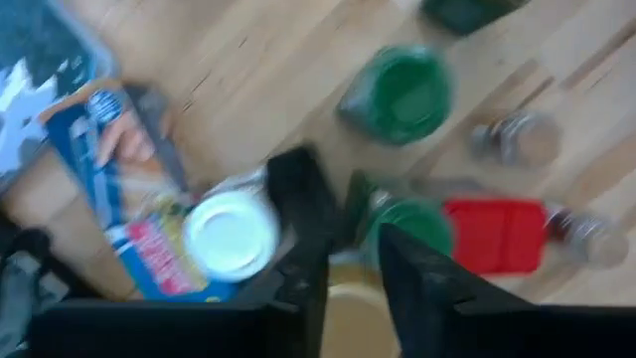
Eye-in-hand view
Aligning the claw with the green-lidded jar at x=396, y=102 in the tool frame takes 2.5 centimeters right and 3.9 centimeters up.
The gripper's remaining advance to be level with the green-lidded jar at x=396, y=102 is 5.7 centimeters.
